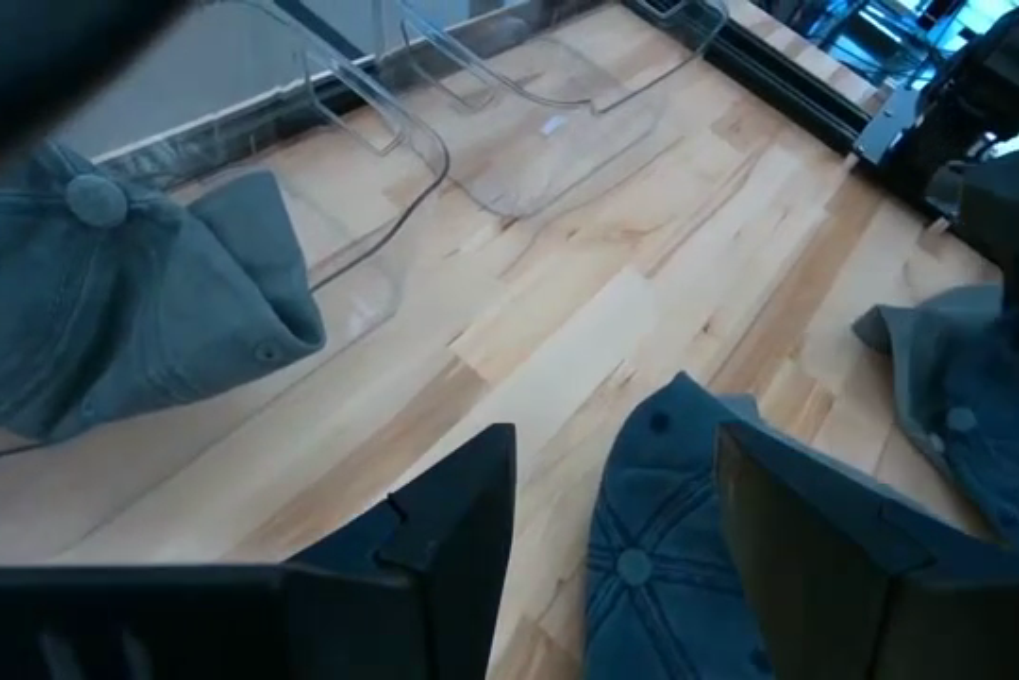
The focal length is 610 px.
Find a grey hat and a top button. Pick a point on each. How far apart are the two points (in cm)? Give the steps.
Grey hat: at (134, 299), depth ≈ 19.9 cm
Top button: at (97, 199), depth ≈ 19.0 cm
Offset across the image ≈ 3.1 cm
Depth offset = 19.9 − 19.0 = 0.9 cm
Straight-line distance = √(offset across the image² + depth offset²) = √(3.1² + 0.9²) = 3.2 cm
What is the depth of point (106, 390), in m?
0.198
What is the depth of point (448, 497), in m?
0.075
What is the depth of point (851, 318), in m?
0.493
